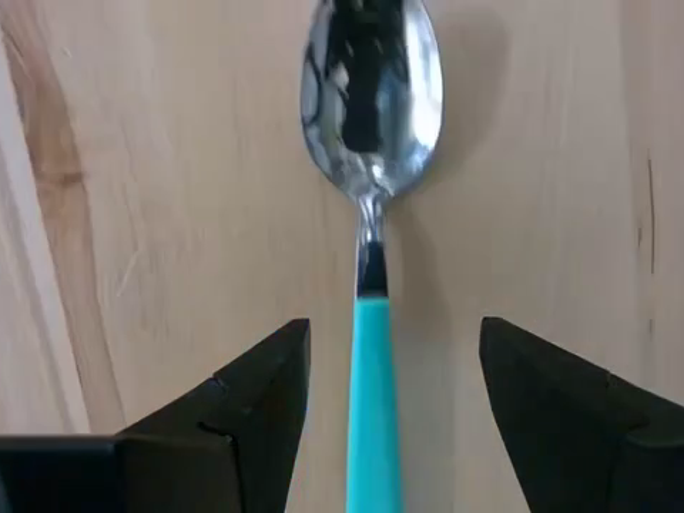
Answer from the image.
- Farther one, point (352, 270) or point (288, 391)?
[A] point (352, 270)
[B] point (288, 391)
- [A] point (352, 270)
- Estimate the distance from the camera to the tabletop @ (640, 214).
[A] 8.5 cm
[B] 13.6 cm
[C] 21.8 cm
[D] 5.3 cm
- [B] 13.6 cm
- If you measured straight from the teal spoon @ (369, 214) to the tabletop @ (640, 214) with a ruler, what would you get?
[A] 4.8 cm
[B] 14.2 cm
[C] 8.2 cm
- [C] 8.2 cm
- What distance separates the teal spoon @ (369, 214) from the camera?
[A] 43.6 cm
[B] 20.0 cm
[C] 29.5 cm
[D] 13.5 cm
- [D] 13.5 cm
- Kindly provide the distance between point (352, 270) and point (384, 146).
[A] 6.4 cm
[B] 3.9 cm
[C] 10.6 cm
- [B] 3.9 cm
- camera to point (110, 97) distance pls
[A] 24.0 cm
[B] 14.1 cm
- [B] 14.1 cm
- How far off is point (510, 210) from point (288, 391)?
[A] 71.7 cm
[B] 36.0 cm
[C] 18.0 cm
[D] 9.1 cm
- [D] 9.1 cm
